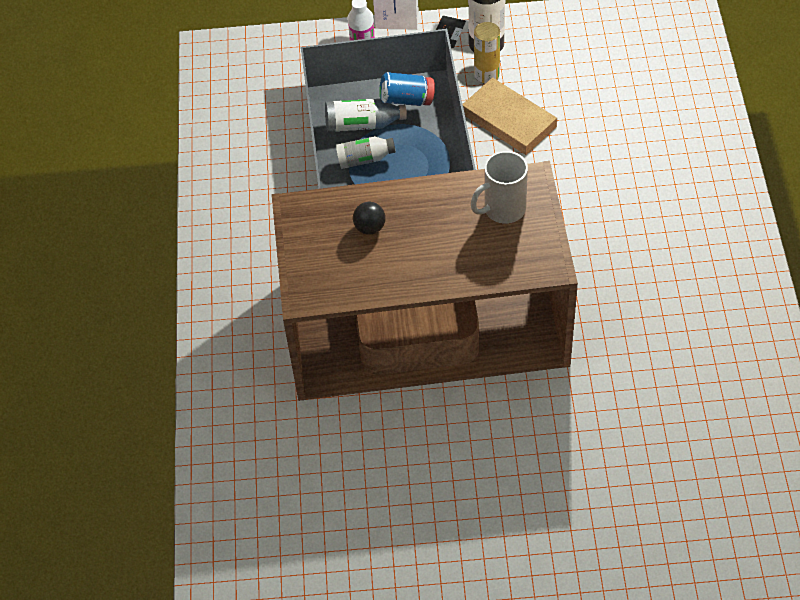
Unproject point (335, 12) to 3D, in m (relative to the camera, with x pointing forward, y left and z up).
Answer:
(4.203, 0.175, 0.779)

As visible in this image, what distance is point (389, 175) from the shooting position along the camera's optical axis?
3.088 m

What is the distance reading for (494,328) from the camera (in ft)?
9.392

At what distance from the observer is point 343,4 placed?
166.08 inches

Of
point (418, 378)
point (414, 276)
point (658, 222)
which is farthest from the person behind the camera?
point (658, 222)

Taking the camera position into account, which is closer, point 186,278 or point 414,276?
point 414,276

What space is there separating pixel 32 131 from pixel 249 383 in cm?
147.5

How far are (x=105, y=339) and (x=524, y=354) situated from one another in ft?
3.992

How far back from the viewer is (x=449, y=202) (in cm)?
271.6

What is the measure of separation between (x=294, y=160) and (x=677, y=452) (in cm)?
98.0

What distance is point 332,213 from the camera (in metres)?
2.714

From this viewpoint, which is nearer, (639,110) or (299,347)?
(299,347)

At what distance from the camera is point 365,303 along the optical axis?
2.602 metres

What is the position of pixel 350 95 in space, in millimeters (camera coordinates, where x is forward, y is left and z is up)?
(3219, 103, 424)

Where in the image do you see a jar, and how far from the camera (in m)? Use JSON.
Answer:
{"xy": [406, 89], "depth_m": 3.075}

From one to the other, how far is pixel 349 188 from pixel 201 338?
1.368 ft

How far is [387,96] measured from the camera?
10.084ft

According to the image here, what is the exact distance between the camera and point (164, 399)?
3.528 metres
